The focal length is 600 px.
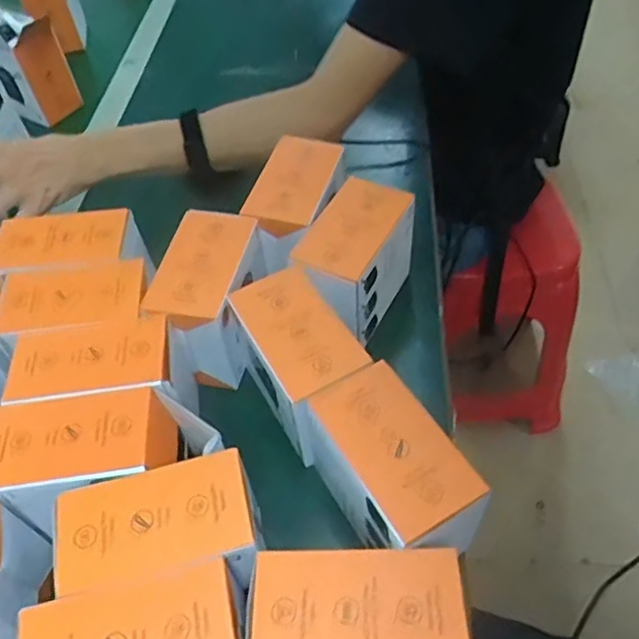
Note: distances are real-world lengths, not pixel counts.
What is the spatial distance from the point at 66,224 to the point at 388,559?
38.7 cm

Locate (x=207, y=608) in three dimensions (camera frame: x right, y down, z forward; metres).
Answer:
(-0.059, 0.153, 0.318)

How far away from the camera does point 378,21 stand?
111.8 cm

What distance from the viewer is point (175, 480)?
36.3 cm

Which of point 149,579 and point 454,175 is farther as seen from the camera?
point 454,175

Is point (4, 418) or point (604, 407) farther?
point (604, 407)

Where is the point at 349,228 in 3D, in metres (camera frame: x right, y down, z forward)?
(0.025, -0.076, 0.502)

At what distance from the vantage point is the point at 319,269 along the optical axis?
46.8 centimetres

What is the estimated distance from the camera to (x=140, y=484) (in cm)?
36.3

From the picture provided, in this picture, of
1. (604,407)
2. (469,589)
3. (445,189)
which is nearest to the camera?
(445,189)

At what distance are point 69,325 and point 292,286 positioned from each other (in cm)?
16.9

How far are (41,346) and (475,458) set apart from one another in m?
1.030

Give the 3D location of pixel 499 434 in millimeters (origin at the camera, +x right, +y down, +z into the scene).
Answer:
(390, 249, 1306)

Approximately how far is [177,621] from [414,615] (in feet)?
0.404

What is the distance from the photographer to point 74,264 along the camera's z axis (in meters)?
0.492

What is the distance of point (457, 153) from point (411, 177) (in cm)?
27.5

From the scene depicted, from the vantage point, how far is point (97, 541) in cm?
34.3

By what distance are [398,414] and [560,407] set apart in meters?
1.065

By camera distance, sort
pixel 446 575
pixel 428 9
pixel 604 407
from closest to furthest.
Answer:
pixel 446 575, pixel 428 9, pixel 604 407

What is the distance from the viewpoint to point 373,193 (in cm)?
52.6

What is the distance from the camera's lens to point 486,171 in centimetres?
94.9

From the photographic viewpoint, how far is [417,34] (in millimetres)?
1012

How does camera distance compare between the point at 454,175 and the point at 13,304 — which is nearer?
the point at 13,304
